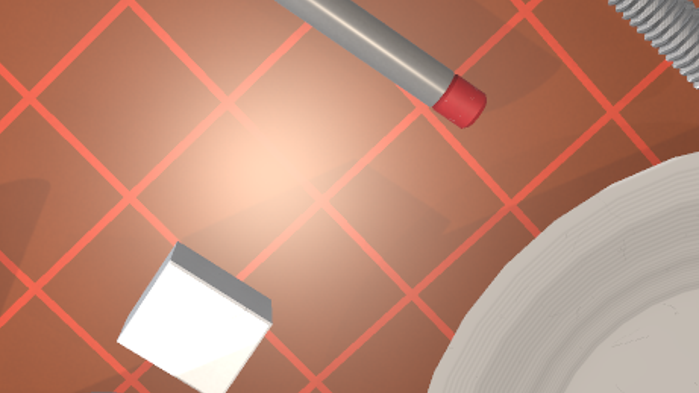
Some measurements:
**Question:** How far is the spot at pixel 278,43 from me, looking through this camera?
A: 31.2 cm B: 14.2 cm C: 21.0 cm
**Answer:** C

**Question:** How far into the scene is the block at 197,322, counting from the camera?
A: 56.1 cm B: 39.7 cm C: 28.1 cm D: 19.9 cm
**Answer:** D

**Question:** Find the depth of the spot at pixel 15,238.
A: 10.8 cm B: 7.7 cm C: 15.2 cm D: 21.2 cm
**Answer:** D

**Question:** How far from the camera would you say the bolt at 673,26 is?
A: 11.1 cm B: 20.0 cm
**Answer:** B

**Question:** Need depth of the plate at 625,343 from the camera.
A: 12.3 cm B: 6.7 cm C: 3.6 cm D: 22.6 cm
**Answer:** D

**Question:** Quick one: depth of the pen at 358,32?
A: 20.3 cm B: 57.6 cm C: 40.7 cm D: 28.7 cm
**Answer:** A

